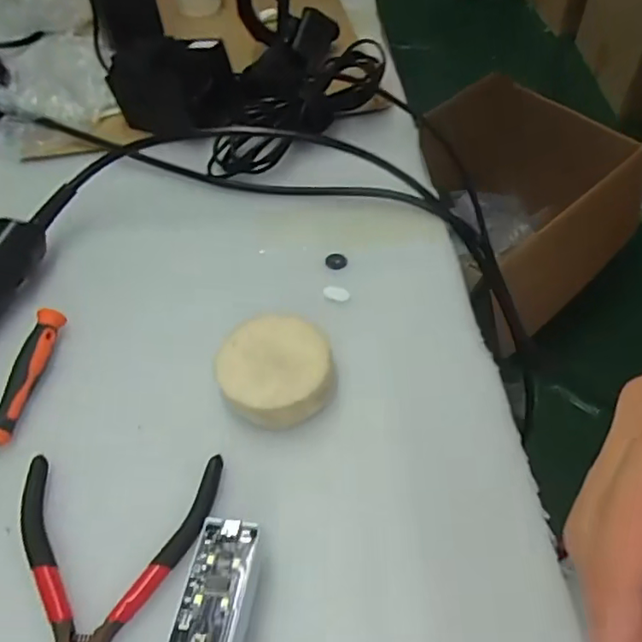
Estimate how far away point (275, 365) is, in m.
0.31
